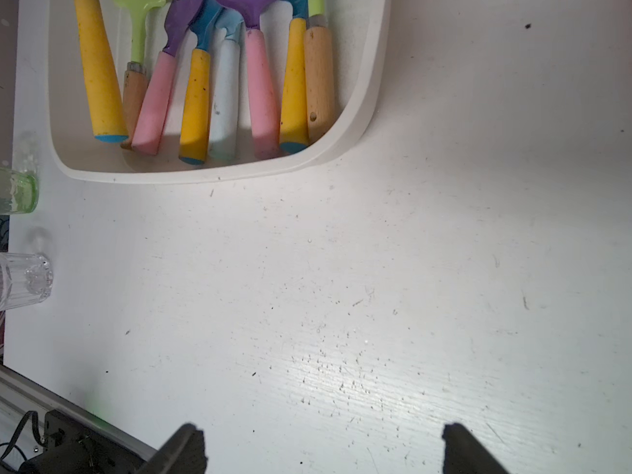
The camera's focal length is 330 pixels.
How far away from the viewer does the spot at pixel column 35, row 412 sit?
46.1 centimetres

How far away from the viewer does the spot at pixel column 153, row 444 sit?
37.6 centimetres

How far away from the viewer does the spot at pixel column 437, row 35 sit?
25.4 centimetres

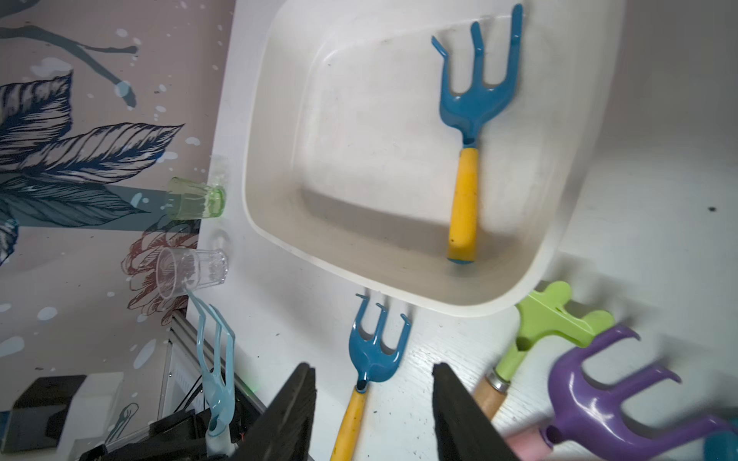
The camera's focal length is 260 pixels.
How far away from the viewer does the spot at pixel column 415, row 372 sit?
28.8 centimetres

How far away from the viewer does the spot at pixel column 148, row 83 sit?
50.5 centimetres

How far away from the viewer does the spot at pixel column 276, row 300 sit?
42.2 centimetres

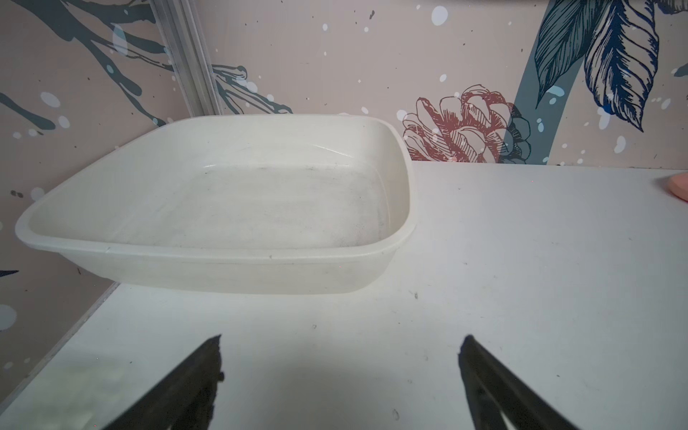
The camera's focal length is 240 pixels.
How far away from the viewer does the spot at pixel column 509, row 61 sit?
38.7 centimetres

How far away from the viewer does the spot at pixel column 598, row 176 sit?
38.3 centimetres

How far away from the viewer does the spot at pixel column 472, row 166 sit?
41.4 centimetres

